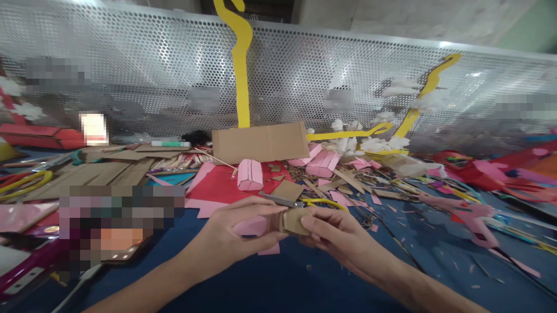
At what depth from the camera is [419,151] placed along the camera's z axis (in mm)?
655

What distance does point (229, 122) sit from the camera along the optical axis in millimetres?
566

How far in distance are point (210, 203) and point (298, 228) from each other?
0.218 m

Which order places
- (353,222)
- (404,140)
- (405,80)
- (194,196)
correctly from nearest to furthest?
(353,222) → (194,196) → (405,80) → (404,140)

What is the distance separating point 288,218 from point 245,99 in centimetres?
43.2

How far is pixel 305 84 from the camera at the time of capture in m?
0.456

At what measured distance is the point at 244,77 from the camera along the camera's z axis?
389 millimetres

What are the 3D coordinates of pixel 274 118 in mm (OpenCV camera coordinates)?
(7, -191, 523)

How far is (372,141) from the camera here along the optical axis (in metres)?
0.530

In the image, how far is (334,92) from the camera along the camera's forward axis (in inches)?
18.60

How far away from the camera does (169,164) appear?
0.405m

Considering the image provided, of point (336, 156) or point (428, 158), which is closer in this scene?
point (336, 156)

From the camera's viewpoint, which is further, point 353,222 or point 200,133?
point 200,133

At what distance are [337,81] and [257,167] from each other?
17.82 inches

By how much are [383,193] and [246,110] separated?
527 mm

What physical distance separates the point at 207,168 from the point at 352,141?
1.851ft

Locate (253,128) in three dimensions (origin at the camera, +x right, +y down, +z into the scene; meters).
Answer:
(-0.066, -0.124, 0.468)

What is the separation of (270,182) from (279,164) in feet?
0.373

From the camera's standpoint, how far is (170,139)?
0.543 metres

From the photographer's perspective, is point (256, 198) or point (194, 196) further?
point (194, 196)

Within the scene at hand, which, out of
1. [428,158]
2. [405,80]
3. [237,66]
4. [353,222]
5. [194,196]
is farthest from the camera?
[428,158]

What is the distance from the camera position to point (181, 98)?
0.563 meters

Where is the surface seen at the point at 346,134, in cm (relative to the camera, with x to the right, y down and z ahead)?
(28.7, -10.9, 53.2)
